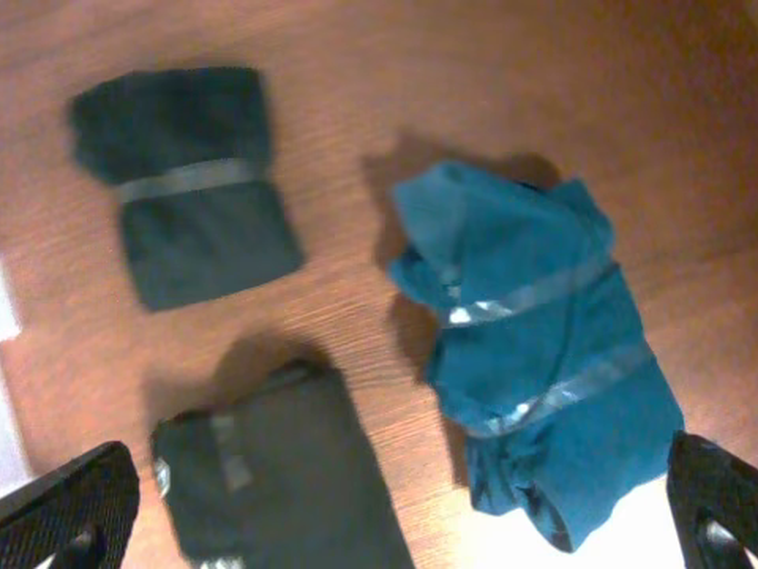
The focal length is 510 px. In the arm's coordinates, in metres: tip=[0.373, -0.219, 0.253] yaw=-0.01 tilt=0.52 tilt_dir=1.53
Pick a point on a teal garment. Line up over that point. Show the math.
Teal garment: at (545, 373)
Going straight down, the gripper lands at: (375, 367)
Error right in the picture ≈ 0.096 m
Error up in the picture ≈ 0.001 m
Picture right, in the arm's axes = (cos(yaw), sin(yaw)) = (cos(-0.01), sin(-0.01)) = (1.000, -0.010)
Picture up, in the arm's axes = (-sin(yaw), cos(yaw)) = (0.010, 1.000)
Move = error right × picture right + error up × picture up = 0.096 × (1.000, -0.010) + 0.001 × (0.010, 1.000) = (0.096, 0.000) m
Target = tip + move = (0.373, -0.219) + (0.096, 0.000) = (0.469, -0.219) m
Length of the move = √(0.096² + 0.000²) = 0.096 m
Lined up before moving (within 0.02 m)? 0.096 ≥ 0.02, so no
